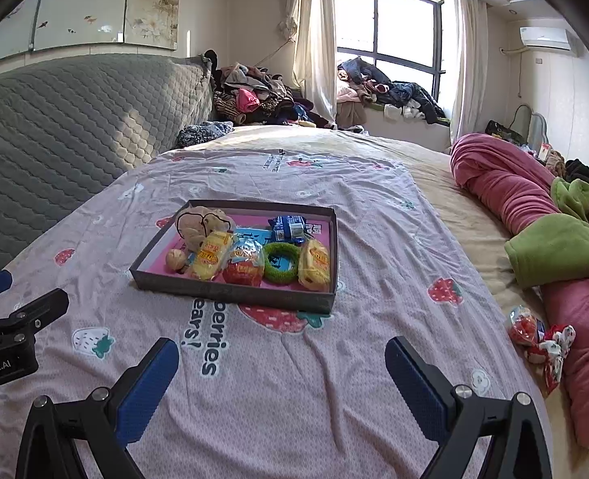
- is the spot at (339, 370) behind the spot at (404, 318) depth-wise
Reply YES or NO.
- NO.
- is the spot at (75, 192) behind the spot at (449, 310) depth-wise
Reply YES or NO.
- YES.
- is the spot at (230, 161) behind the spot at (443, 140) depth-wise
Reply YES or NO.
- NO.
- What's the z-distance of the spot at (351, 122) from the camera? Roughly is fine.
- It's roughly 246 cm from the lens.
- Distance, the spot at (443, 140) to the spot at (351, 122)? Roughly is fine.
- roughly 113 cm
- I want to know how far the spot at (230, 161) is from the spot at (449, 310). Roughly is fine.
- Looks like 73 cm.
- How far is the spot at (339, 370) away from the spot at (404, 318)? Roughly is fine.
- I'd say 12 cm.
